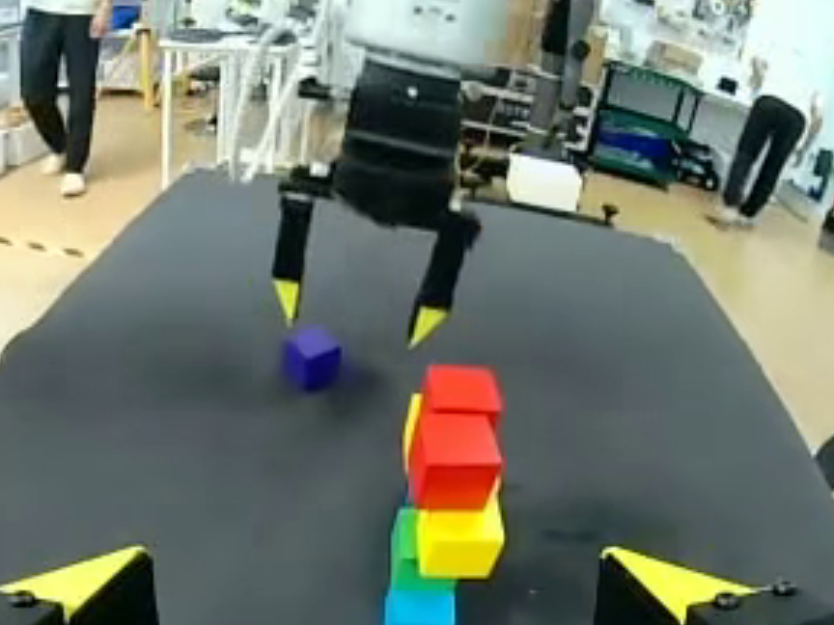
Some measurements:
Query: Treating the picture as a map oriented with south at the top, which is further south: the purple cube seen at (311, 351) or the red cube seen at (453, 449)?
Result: the purple cube
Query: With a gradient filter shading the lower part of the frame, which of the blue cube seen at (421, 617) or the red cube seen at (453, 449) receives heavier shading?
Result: the blue cube
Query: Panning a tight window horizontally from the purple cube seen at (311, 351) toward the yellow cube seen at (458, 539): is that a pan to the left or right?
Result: right
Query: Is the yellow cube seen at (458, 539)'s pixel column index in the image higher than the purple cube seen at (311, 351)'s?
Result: yes
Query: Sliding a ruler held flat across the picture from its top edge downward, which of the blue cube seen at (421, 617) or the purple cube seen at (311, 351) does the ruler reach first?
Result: the purple cube
